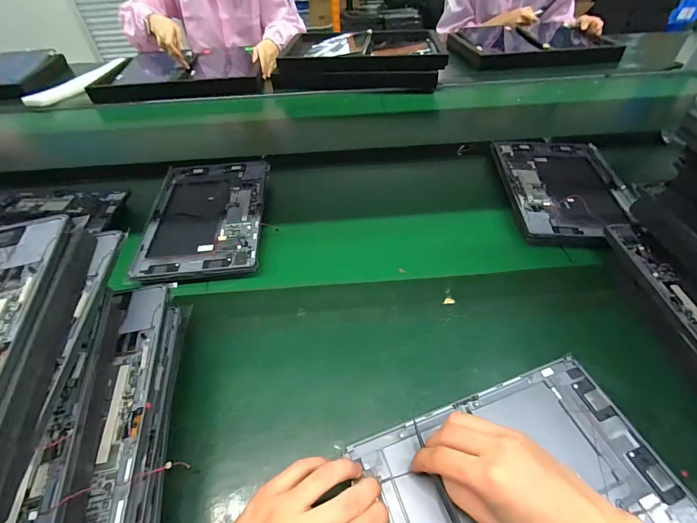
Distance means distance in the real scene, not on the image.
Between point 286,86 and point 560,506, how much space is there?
98.0cm

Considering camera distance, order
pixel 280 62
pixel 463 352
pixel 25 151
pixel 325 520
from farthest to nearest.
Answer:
1. pixel 25 151
2. pixel 280 62
3. pixel 463 352
4. pixel 325 520

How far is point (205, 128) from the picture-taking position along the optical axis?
3.974 feet

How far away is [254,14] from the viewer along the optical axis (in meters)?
1.099

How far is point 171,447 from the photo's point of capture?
12.11 inches

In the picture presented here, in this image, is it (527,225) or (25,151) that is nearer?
(527,225)

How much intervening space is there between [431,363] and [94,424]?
30.6 centimetres

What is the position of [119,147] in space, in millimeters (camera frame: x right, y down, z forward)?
(-773, -384, 1135)

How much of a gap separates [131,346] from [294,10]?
3.970 feet

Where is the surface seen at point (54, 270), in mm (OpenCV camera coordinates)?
(-215, 7, 247)

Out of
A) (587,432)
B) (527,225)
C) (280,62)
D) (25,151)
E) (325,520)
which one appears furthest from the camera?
(25,151)

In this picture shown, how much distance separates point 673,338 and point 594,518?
9.24 inches

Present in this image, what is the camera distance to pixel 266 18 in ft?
3.640

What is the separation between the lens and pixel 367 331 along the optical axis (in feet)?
1.323

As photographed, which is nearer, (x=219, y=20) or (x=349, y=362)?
(x=349, y=362)

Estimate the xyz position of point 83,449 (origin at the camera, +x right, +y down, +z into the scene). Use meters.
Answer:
(-0.183, 0.131, 0.233)

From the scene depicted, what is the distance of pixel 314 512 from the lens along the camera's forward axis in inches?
9.36

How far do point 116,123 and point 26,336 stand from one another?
1059 millimetres

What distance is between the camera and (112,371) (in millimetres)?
282

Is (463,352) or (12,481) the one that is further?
(463,352)

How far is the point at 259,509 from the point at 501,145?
25.42 inches

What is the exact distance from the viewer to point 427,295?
1.402ft

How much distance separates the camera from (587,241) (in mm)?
457
